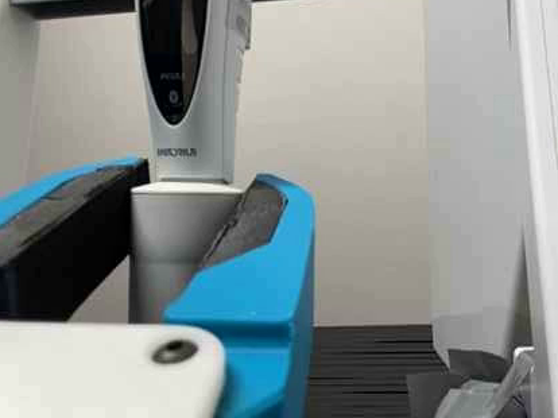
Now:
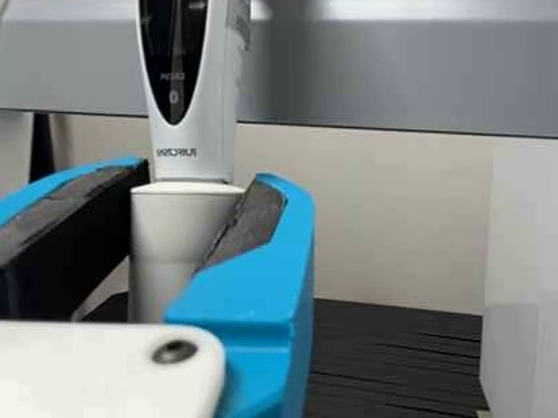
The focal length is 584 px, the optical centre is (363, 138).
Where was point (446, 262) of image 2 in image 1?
[394, 291]
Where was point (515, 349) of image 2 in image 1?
[466, 280]
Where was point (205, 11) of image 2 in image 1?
moved
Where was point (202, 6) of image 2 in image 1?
moved
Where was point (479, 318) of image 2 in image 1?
[429, 327]
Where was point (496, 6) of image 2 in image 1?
out of view
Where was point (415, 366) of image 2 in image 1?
[375, 365]
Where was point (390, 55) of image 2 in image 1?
out of view
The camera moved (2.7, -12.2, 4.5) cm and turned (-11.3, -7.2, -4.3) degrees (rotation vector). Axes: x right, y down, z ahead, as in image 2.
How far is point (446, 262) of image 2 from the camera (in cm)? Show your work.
Same point in image 1: (394, 291)
Lens distortion: small
Corrected for the turn = (394, 291) rotated by (11.3, 7.2, 4.3) degrees = (459, 178)
Disparity in y = 178 - 262 = -84 px
Pixels from centre = 178 - 138 = 40 px
Depth = (focal length · move down - pixels from centre · move ahead) / disparity = (584 · (-12.2) - 40 · 4.5) / (-84) = (-7124.8 - 180) / (-84) = -7304.8 / (-84) = 87.0 cm
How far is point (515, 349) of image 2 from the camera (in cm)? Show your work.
Same point in image 1: (466, 280)
Lens distortion: small
Corrected for the turn = (466, 280) rotated by (11.3, 7.2, 4.3) degrees = (533, 174)
Disparity in y = 174 - 349 = -175 px
Pixels from centre = 174 - 138 = 36 px
Depth = (focal length · move down - pixels from centre · move ahead) / disparity = (584 · (-12.2) - 36 · 4.5) / (-175) = (-7124.8 - 162) / (-175) = -7286.8 / (-175) = 41.6 cm
